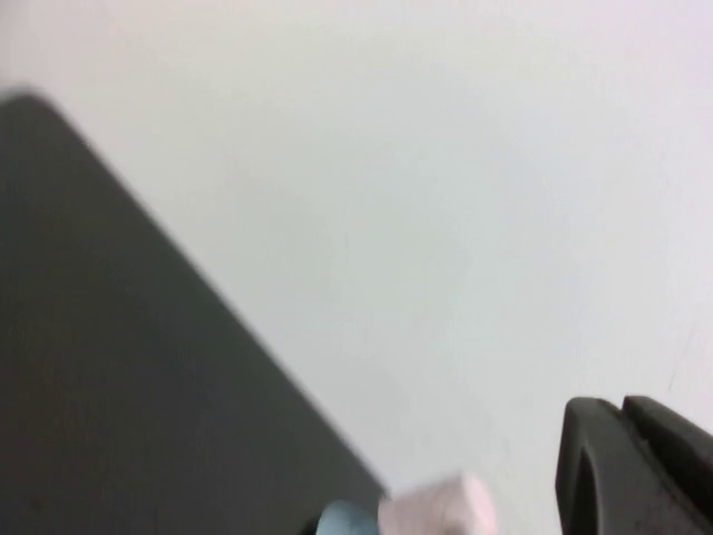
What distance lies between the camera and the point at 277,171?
0.645m

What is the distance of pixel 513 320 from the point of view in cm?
72.6

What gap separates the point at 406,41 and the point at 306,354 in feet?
1.134

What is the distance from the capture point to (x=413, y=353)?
74.8cm

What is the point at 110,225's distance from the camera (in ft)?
1.873

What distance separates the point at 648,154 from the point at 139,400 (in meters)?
0.494

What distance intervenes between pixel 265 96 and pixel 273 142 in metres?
0.042

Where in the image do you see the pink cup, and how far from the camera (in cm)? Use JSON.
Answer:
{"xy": [441, 507], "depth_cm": 57.3}

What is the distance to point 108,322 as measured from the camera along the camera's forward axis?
50.1 centimetres

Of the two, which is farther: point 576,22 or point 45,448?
point 576,22

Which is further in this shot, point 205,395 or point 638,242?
point 638,242

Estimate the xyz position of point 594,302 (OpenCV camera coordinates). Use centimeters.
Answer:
(24.7, 3.0, 71.4)

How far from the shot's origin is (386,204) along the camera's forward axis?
2.171ft

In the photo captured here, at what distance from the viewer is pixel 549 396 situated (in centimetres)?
77.5

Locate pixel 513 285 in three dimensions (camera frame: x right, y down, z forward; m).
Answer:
(0.160, 0.013, 0.706)

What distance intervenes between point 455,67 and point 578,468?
1.750 feet

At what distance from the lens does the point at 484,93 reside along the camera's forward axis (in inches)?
23.98

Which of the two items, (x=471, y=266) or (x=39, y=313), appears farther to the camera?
(x=471, y=266)
